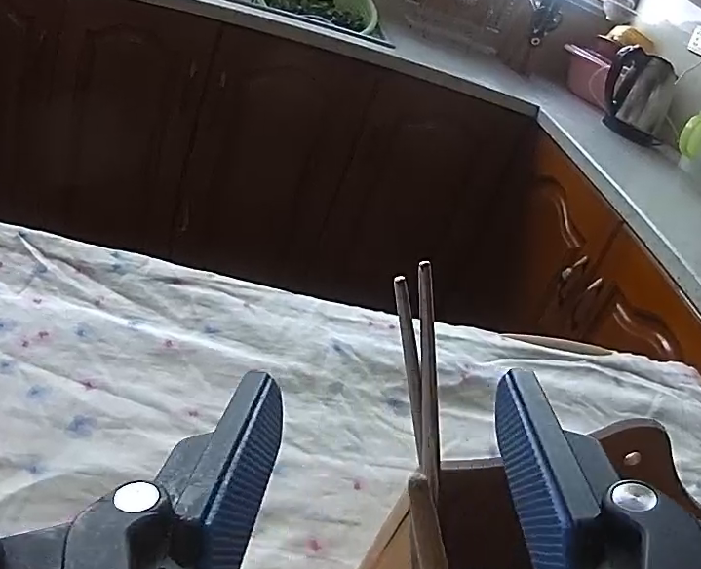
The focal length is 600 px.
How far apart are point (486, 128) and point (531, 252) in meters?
0.302

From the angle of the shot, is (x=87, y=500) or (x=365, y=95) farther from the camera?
(x=365, y=95)

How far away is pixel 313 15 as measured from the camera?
1.299m

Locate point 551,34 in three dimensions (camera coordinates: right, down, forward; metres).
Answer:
(0.575, -0.713, 1.555)

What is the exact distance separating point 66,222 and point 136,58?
46.2 cm

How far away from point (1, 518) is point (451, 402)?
1.061ft

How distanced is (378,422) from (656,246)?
0.600m

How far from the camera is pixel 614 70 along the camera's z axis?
1.283m

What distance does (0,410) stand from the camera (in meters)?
0.309

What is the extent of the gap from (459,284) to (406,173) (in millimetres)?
317

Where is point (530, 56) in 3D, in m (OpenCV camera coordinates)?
(0.498, -0.629, 1.532)

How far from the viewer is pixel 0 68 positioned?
3.653ft

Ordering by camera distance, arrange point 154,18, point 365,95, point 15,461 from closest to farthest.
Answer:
point 15,461 → point 154,18 → point 365,95

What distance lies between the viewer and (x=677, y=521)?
0.232ft

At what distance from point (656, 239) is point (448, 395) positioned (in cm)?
53.5

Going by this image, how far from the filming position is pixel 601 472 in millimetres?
85

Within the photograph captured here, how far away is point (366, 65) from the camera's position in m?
1.181

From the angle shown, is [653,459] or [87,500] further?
[87,500]

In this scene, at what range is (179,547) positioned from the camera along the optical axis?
77 mm

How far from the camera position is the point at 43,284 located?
404mm

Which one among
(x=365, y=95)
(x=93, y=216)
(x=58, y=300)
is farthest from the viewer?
(x=93, y=216)

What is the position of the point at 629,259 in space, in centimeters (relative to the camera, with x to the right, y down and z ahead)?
(43.6, -3.3, 87.4)
